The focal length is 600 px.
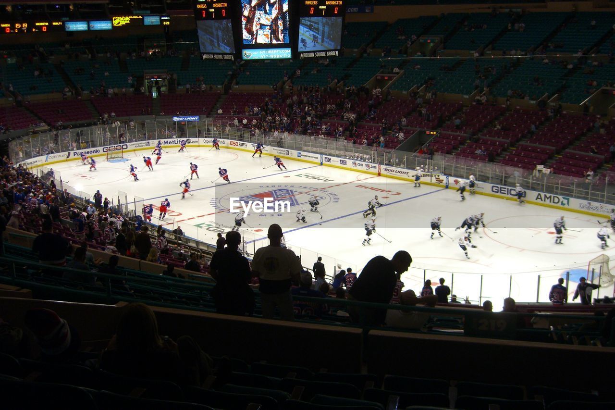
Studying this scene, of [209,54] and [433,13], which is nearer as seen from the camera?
[209,54]

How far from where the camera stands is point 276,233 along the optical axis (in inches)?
251

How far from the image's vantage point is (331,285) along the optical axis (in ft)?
52.4

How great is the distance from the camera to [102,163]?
38719 millimetres

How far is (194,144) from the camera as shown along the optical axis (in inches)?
1767

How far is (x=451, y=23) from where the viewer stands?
4728cm

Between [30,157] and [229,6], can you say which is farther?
[30,157]

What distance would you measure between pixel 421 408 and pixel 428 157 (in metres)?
29.4

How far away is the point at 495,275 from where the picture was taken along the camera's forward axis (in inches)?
728

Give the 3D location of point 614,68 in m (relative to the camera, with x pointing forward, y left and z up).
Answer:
(35.53, -18.21, 8.13)

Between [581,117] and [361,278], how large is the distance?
31.6 metres

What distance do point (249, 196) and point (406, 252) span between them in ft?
79.7

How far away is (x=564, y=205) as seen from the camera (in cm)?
2698

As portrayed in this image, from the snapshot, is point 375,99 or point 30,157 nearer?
point 30,157

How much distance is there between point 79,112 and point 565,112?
34834mm

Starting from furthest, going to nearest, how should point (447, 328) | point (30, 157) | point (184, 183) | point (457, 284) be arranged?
point (30, 157) > point (184, 183) > point (457, 284) > point (447, 328)

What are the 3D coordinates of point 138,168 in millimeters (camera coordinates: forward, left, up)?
(37094, 10493, 2262)

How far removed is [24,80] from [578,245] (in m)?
41.9

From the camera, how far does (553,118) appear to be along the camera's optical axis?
3459 centimetres

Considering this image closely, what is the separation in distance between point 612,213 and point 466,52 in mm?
23970

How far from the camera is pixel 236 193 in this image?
30734 mm

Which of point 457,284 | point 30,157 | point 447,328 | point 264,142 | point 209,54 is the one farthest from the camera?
point 264,142

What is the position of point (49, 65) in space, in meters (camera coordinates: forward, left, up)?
(49.41, 21.31, 11.54)
